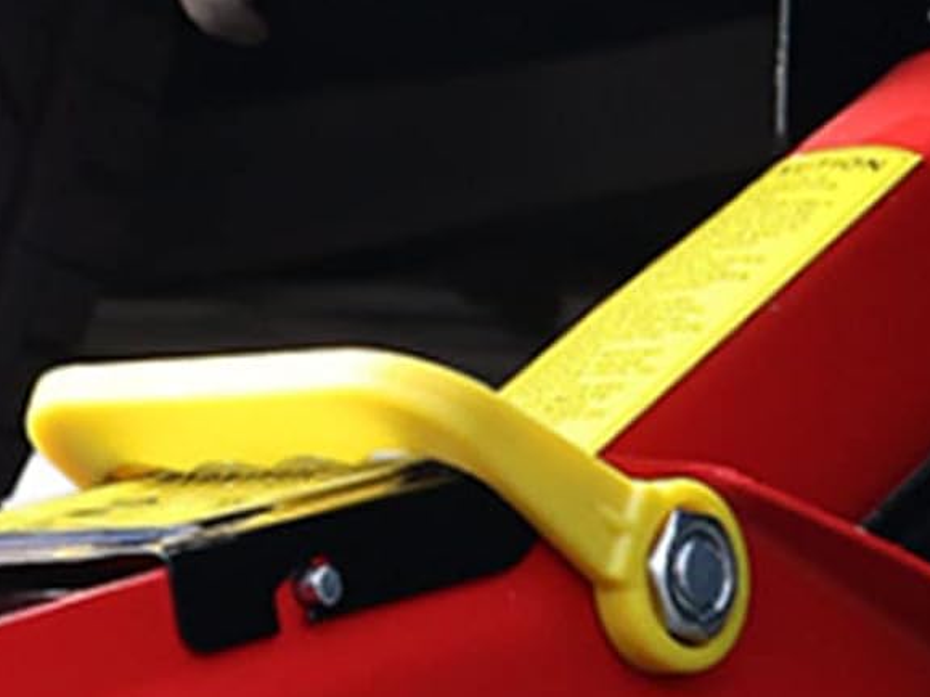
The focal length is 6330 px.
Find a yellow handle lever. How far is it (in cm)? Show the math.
Position in the image: (420, 426)
Endpoints: (48, 373), (747, 570)
Apparent size = sqrt((747 - 48)^2 + (570 - 373)^2) = 726 px
Real size ≈ 13.3 cm
Depth = focal length * real size / apparent size = 6330 * 13.3 / 726 = 116.0 cm
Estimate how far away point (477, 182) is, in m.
1.728
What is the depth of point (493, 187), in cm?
172.6
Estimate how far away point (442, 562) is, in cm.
115.1
